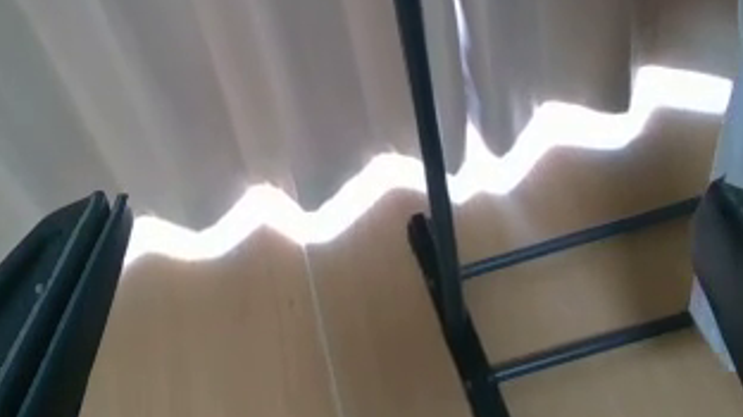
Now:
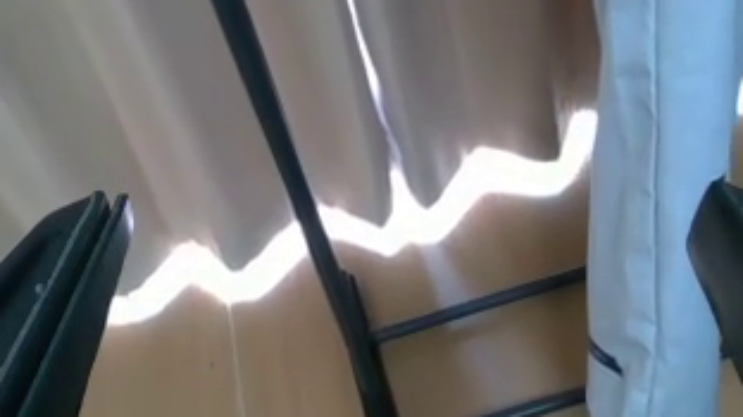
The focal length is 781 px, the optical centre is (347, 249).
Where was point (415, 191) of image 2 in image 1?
[489, 142]
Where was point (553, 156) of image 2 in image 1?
[623, 108]
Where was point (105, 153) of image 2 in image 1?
[198, 87]
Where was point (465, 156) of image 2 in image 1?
[536, 109]
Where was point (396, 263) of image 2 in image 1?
[467, 210]
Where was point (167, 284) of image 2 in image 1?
[240, 224]
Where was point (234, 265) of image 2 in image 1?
[308, 206]
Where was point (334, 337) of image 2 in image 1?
[412, 278]
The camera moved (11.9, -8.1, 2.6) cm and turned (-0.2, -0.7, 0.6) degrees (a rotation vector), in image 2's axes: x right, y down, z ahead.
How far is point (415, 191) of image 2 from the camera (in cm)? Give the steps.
Same point in image 1: (489, 142)
Lens distortion: small
Corrected for the turn = (489, 142) rotated by (0.2, 0.7, -0.6) degrees = (498, 137)
Shift in x = 498 - 415 = 83 px
Pixels from centre = 498 - 347 = 151 px
Depth = (focal length · move right - pixels from centre · move ahead) / shift = (781 · 11.9 - 151 · 2.6) / 83 = (9293.9 - 392.6) / 83 = 8901.3 / 83 = 107.2 cm
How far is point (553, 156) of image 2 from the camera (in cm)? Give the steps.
Same point in image 1: (623, 108)
Lens distortion: small
Corrected for the turn = (623, 108) rotated by (0.2, 0.7, -0.6) degrees = (632, 102)
Shift in x = 632 - 553 = 79 px
Pixels from centre = 632 - 347 = 285 px
Depth = (focal length · move right - pixels from centre · move ahead) / shift = (781 · 11.9 - 285 · 2.6) / 79 = (9293.9 - 741) / 79 = 8552.9 / 79 = 108.3 cm
